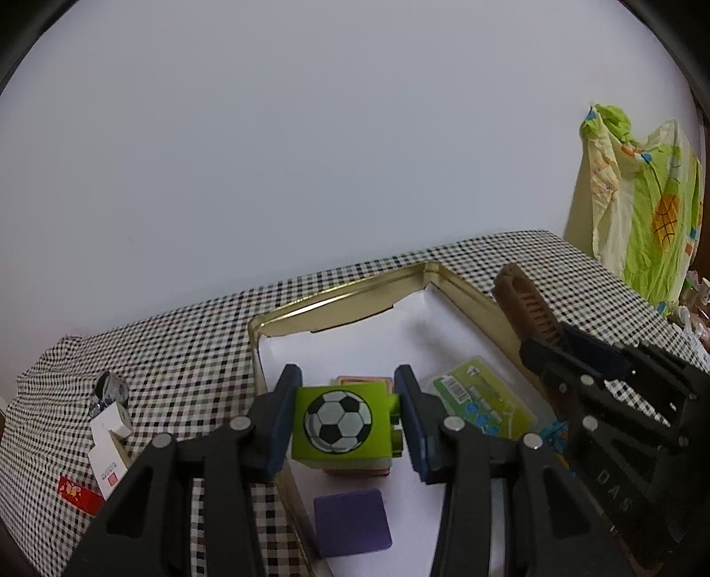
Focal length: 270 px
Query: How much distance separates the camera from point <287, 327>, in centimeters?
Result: 23.8 cm.
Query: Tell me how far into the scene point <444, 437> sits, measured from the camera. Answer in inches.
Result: 2.9 in.
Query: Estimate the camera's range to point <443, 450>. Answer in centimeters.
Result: About 7.1 cm.
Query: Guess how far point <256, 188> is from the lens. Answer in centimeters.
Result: 30.2 cm.
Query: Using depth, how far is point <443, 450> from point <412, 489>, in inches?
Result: I get 4.0 in.
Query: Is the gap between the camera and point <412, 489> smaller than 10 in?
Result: Yes.
